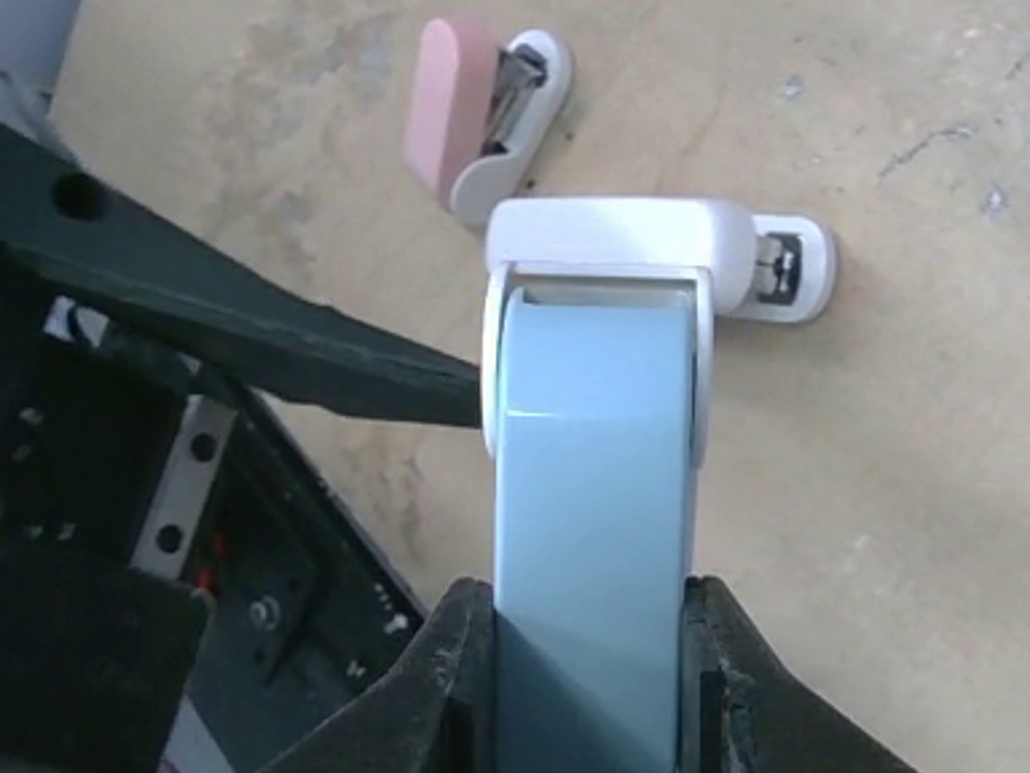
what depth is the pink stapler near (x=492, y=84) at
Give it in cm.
It's 37.0 cm away.

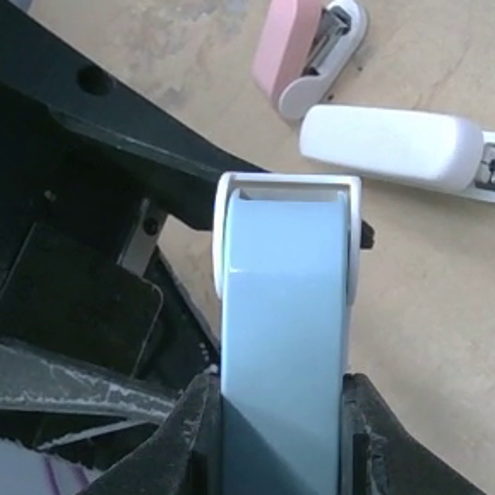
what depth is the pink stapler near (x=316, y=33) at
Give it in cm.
It's 37.6 cm away.

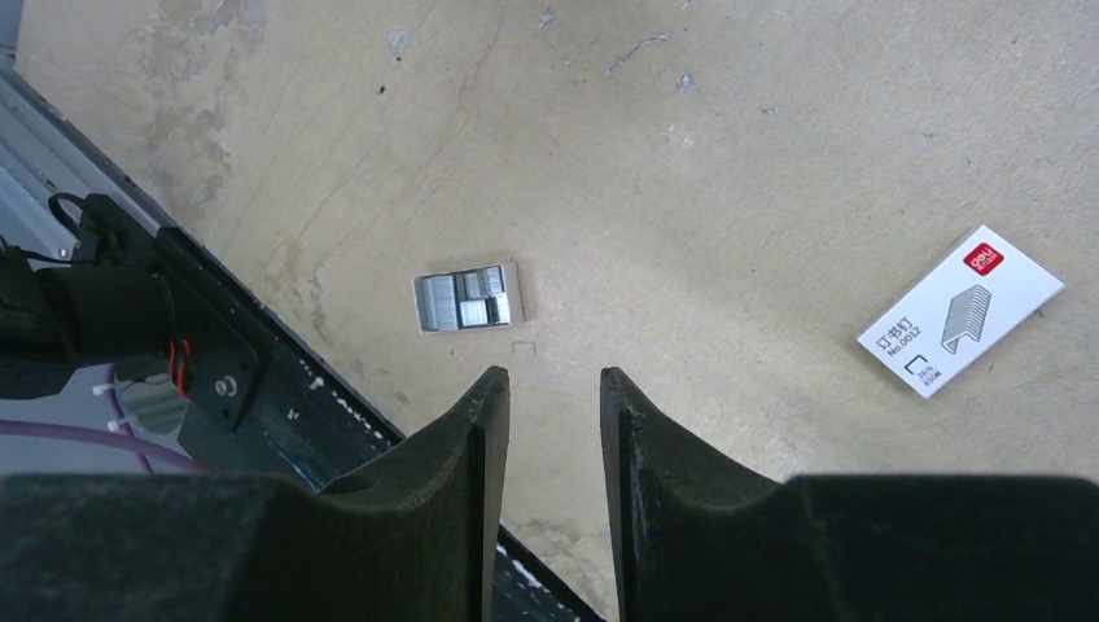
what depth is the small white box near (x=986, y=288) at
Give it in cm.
It's 18.3 cm away.

